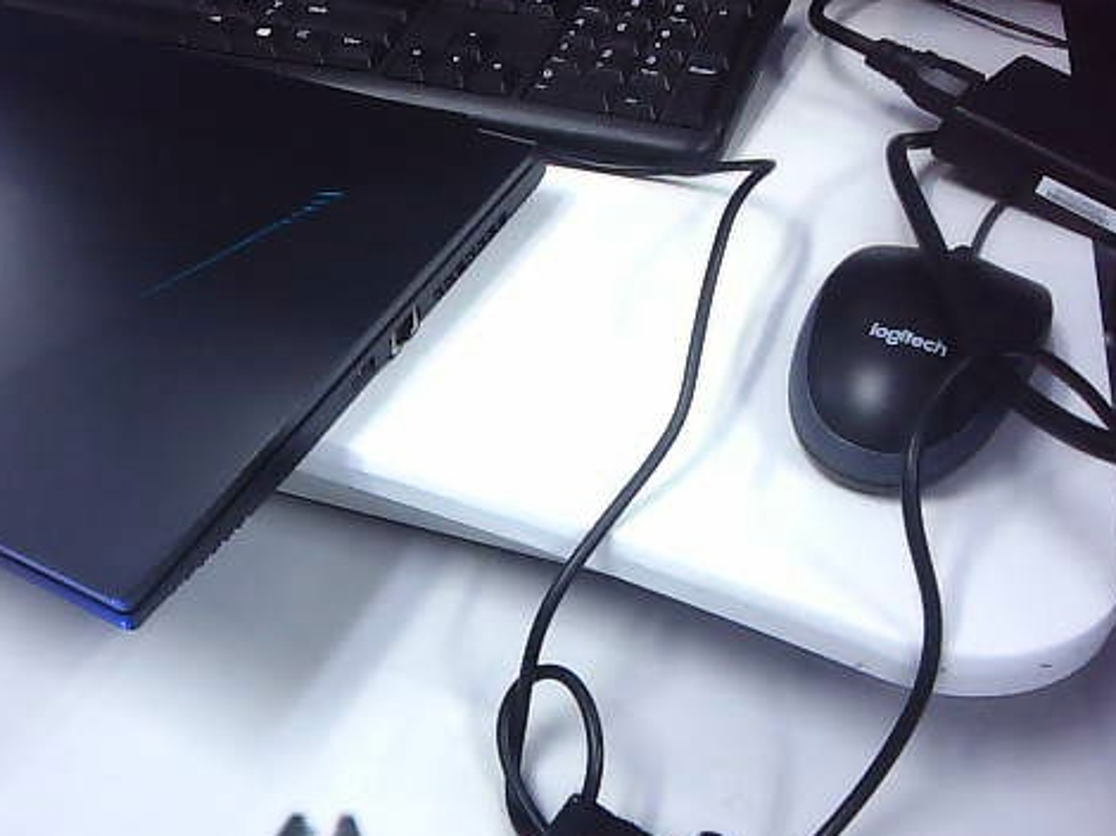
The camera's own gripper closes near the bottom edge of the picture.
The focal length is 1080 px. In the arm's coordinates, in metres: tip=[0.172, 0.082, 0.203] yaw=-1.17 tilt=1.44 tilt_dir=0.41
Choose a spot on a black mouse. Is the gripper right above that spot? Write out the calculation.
Black mouse: at (910, 366)
Going straight down, the gripper lands: below the image
Offset right in the image ≈ 0.130 m
Offset up in the image ≈ 0.184 m
Image right, in the arm's axes = (cos(yaw), sin(yaw)) = (cos(-1.17), sin(-1.17)) = (0.390, -0.921)
Image up, in the arm's axes = (-sin(yaw), cos(yaw)) = (0.921, 0.390)
Move = offset right × image right + offset up × image up = 0.130 × (0.390, -0.921) + 0.184 × (0.921, 0.390) = (0.220, -0.048) m
New position = tip + move = (0.172, 0.082) + (0.220, -0.048) = (0.392, 0.034) m
Length of the move = √(0.220² + (-0.048)²) = 0.225 m
Lined up (within 0.02 m)? 0.225 ≥ 0.02, so no
